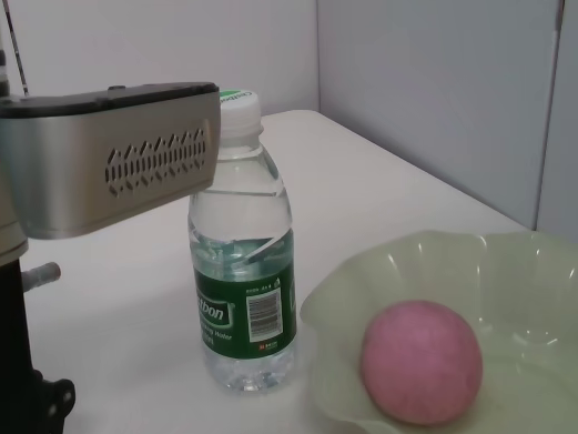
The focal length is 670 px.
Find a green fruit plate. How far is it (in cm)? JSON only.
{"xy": [523, 278], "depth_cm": 43.4}
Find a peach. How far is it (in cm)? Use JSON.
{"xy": [419, 363], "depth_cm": 35.2}
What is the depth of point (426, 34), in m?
0.641
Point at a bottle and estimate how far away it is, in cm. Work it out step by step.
Location: (243, 266)
Edge pixels: (190, 246), (293, 237)
Span in the image = sqrt((293 - 190)^2 + (246 - 237)^2) = 103 px
Real span: about 6.0 cm
Distance from the camera = focal length * real span / span in the image = 670 * 6.0 / 103 = 39.0 cm
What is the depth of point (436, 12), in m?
0.620
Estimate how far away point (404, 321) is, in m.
0.367
